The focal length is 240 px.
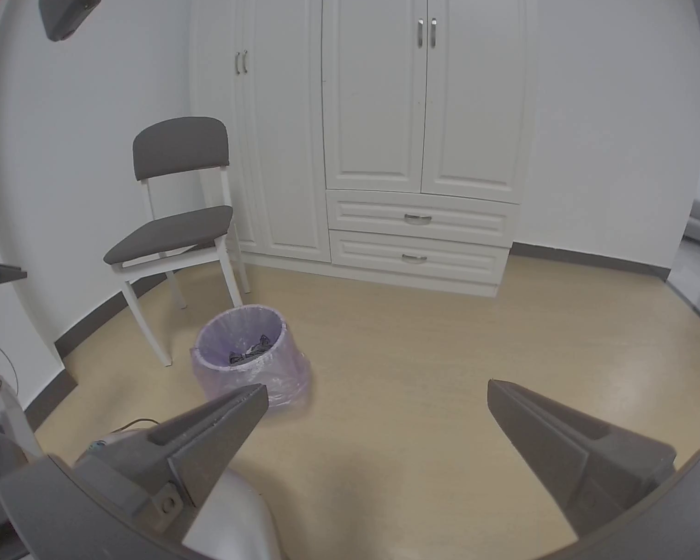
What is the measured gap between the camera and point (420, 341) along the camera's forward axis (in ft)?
2.674

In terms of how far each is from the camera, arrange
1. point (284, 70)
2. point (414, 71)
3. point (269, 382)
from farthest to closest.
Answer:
point (284, 70) → point (414, 71) → point (269, 382)

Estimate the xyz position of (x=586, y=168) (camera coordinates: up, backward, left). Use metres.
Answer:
(0.643, -0.911, -1.378)

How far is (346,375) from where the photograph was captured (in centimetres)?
71.7

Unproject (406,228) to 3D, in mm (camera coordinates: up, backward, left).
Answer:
(210, -954, -232)

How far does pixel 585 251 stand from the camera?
1.142 metres

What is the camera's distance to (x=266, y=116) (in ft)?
2.925

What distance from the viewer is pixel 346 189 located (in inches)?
37.62

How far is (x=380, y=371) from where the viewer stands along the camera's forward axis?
0.724 metres

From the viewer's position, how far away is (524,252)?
1.330m

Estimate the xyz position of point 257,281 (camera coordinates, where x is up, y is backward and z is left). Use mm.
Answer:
(-10, -1222, 487)

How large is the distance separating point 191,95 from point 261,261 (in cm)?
100.7

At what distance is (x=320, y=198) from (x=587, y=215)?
63.16 inches

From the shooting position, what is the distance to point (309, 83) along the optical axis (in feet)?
2.520

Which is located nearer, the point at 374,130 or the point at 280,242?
the point at 374,130

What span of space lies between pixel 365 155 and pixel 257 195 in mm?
582

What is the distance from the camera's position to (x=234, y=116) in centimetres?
93.3

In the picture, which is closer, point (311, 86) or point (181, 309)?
point (311, 86)

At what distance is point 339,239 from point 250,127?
673mm

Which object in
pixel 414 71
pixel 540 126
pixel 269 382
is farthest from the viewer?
pixel 540 126

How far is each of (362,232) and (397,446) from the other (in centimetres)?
81.3

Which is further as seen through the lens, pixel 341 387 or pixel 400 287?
pixel 400 287

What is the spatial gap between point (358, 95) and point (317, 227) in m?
0.592
